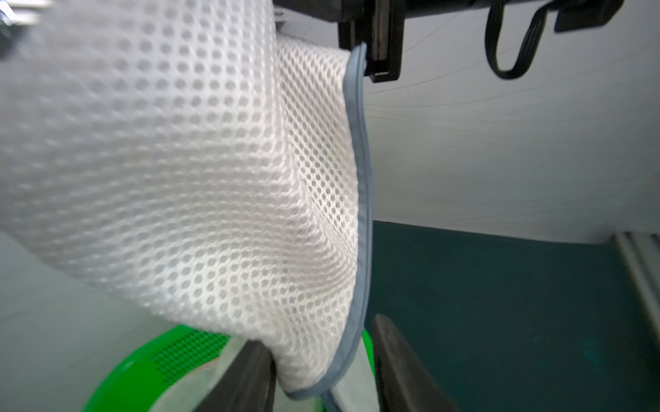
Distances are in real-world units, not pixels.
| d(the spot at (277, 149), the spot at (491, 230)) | 635 mm |
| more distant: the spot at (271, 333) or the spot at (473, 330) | the spot at (473, 330) |
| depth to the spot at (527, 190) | 478 mm |
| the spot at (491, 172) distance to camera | 503 mm |
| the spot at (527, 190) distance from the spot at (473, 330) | 306 mm |
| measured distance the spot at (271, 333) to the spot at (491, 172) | 578 mm |
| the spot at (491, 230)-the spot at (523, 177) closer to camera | the spot at (523, 177) |
